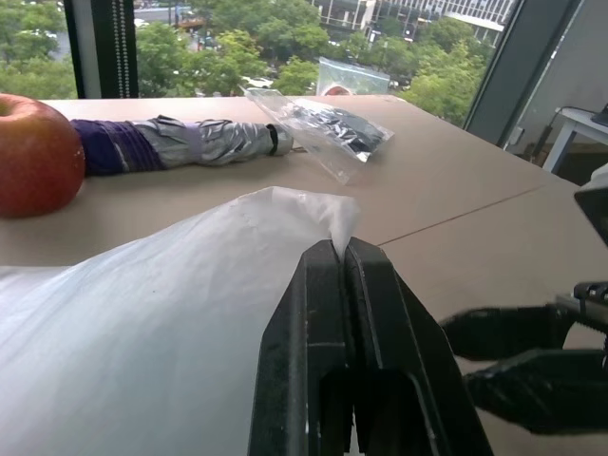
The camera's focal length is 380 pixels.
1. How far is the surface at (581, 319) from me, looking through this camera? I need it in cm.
about 17.6 cm
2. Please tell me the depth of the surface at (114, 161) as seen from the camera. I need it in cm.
about 31.2 cm
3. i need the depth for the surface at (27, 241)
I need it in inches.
about 9.7 in
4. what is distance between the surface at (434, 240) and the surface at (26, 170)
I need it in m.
about 0.325 m
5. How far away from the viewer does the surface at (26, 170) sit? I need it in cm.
about 24.1 cm
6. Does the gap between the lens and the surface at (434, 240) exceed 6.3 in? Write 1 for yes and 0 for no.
1
